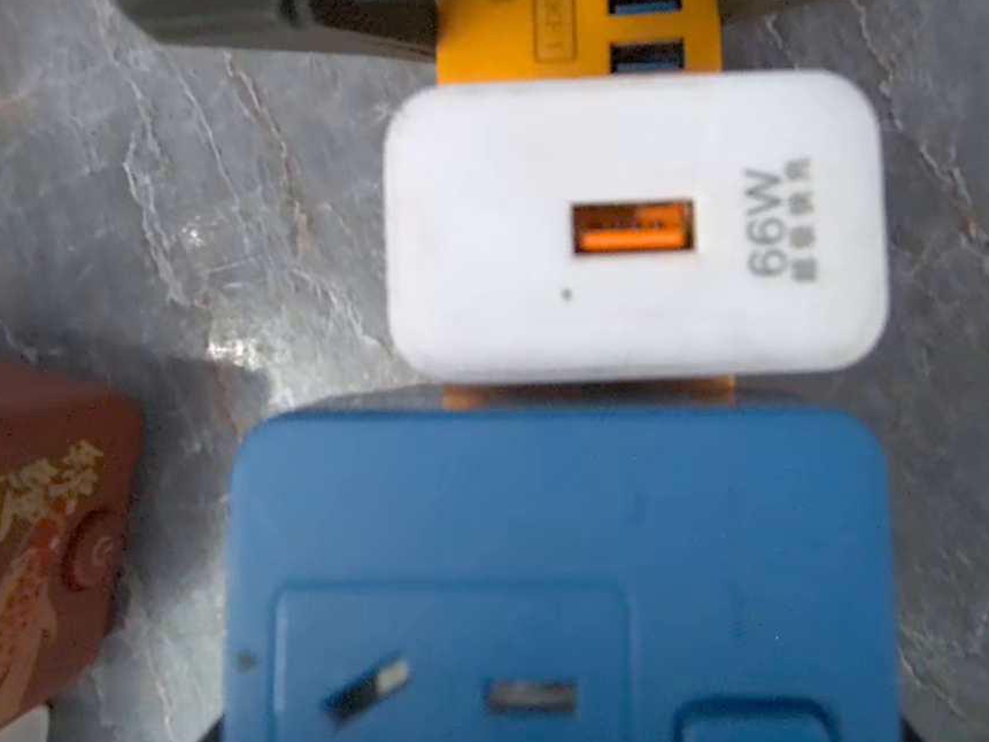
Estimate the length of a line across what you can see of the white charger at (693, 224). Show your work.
Physical span ≈ 4.8 cm
Edge pixels: (386, 237), (883, 217)
Span in the image = √((883 - 386)² + (237 - 217)²) = 497 px
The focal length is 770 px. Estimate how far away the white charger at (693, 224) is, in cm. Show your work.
Depth = focal length · physical span / span in the image = 770 · 4.8 / 497 = 7.4 cm
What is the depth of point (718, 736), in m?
0.063
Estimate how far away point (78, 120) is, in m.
0.167
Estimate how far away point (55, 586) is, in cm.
14.1
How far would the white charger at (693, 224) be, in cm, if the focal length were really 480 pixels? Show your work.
Depth = focal length · physical span / span in the image = 480 · 4.8 / 497 = 4.6 cm
